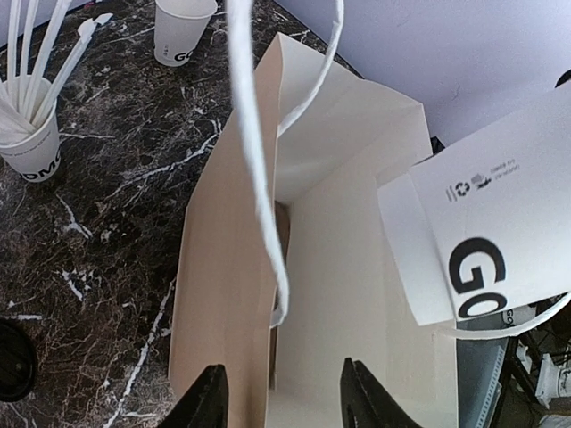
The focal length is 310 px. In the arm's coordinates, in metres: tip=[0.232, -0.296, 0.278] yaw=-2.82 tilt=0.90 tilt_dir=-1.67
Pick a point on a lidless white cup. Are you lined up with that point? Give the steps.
Lidless white cup: pixel (181, 20)
Going straight down, the gripper lands at: (177, 342)
Offset right in the picture: about -0.064 m
Offset up in the picture: about 0.380 m
Picture right, in the arm's axes = (cos(yaw), sin(yaw)) = (cos(-2.82), sin(-2.82)) = (-0.949, -0.316)
Picture up, in the arm's axes = (-sin(yaw), cos(yaw)) = (0.316, -0.949)
Move = offset right * picture right + offset up * picture up = -0.064 * (-0.949, -0.316) + 0.380 * (0.316, -0.949) = (0.181, -0.340) m
New position = tip + move = (0.232, -0.296) + (0.181, -0.340) = (0.413, -0.636) m
Length of the move = sqrt(0.181^2 + (-0.340)^2) = 0.385 m
Lined up (within 0.02 m)? 0.385 >= 0.02, so no
